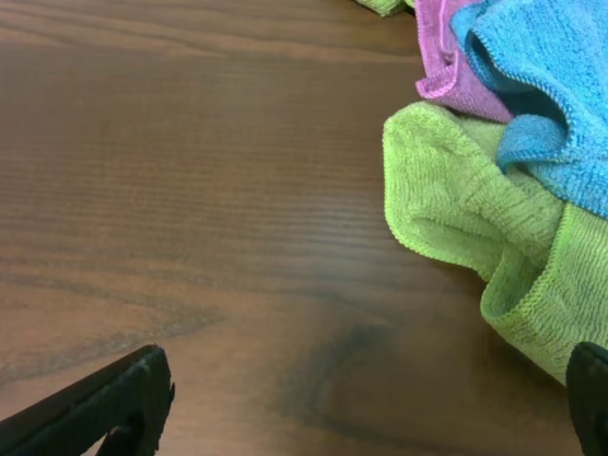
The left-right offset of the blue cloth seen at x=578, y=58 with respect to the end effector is 9.9 cm right.
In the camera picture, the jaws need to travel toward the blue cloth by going up.
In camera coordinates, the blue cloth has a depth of 18.8 cm.
